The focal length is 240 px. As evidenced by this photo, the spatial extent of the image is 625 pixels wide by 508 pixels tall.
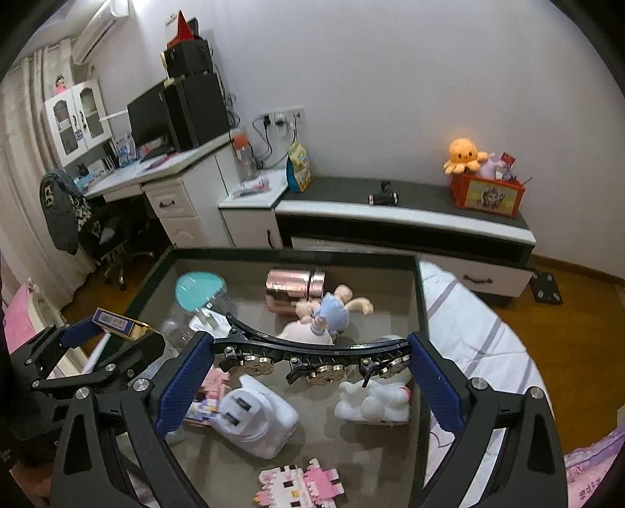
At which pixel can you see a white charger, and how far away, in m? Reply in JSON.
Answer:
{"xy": [257, 418], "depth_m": 0.122}

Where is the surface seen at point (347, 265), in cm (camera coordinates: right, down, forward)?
(3.7, -0.2, 22.2)

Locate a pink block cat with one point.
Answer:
(300, 488)

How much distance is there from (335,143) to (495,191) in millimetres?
794

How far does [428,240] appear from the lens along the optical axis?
874 millimetres

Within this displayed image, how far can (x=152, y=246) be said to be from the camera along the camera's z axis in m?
1.71

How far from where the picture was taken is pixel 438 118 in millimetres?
817

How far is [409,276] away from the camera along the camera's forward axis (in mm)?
207

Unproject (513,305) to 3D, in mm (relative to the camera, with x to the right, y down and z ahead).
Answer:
(1063, 196, 901)

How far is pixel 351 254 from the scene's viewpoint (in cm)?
21.6

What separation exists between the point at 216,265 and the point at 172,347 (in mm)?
104

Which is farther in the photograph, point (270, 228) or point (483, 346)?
point (270, 228)

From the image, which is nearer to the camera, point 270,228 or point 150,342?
point 150,342

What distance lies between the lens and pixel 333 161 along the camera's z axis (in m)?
1.16

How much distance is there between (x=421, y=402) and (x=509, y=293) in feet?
3.80

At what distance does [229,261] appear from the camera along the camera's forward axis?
25.2 cm

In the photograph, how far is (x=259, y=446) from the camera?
0.12 metres

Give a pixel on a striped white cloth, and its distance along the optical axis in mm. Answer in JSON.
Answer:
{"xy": [468, 312], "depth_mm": 203}

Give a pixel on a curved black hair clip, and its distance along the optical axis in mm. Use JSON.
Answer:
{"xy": [312, 351], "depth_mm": 100}

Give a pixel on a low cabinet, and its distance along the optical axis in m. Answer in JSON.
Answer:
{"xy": [410, 218], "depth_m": 0.852}

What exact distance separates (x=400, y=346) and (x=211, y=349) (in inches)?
3.48

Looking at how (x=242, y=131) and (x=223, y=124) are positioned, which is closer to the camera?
(x=223, y=124)

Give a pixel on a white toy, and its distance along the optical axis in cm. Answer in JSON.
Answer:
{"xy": [374, 398], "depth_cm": 12.4}
